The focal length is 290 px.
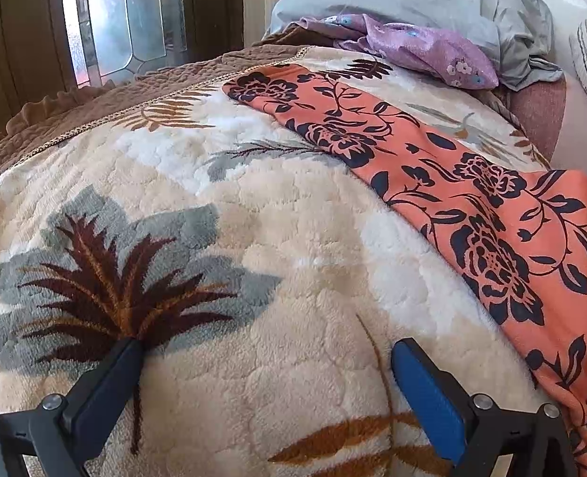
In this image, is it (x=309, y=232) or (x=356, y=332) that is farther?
(x=309, y=232)

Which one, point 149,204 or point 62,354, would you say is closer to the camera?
point 62,354

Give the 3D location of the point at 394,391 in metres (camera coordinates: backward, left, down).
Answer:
(-0.090, -0.038, 0.054)

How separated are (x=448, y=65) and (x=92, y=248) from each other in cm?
48.0

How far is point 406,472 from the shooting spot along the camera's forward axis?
0.066 m

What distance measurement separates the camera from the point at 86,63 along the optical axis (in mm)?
489

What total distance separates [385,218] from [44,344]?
0.182 m

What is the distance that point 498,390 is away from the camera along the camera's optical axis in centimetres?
9.2

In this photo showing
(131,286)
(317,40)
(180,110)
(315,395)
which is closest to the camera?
(315,395)

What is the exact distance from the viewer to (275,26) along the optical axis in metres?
0.536

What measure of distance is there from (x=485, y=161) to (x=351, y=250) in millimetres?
184

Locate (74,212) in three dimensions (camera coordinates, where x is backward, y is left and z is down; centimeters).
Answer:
(-13.6, 12.9, -1.8)

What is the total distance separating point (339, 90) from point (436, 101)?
16.7cm

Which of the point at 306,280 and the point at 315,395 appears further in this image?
the point at 306,280

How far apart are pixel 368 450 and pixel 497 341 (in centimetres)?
8.8

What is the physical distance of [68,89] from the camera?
472 mm

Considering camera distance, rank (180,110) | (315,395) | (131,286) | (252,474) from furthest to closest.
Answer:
1. (180,110)
2. (131,286)
3. (315,395)
4. (252,474)

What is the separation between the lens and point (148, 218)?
13.8cm

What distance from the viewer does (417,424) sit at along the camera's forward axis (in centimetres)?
8.0

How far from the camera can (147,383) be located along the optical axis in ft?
0.264

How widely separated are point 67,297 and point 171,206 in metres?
0.074

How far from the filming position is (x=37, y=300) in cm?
9.2

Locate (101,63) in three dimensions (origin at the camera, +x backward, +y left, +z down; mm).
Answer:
(-529, 481, -471)
